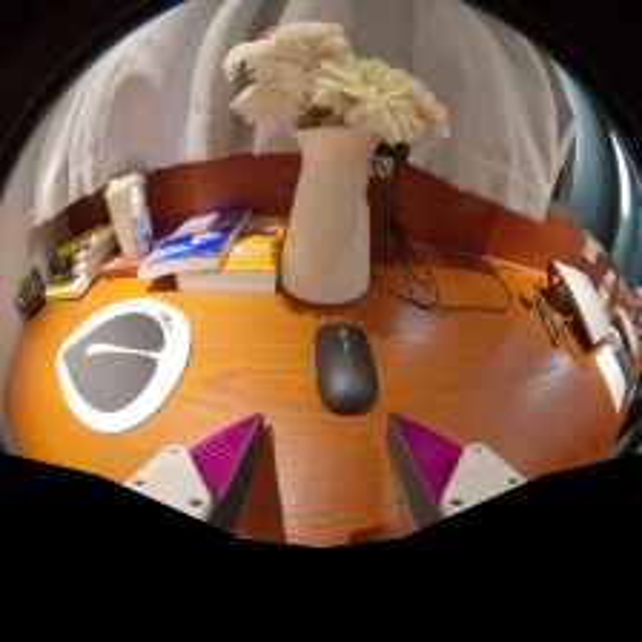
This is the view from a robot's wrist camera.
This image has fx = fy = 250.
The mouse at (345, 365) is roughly 5.3 cm across.
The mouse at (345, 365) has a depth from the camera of 22.6 cm.
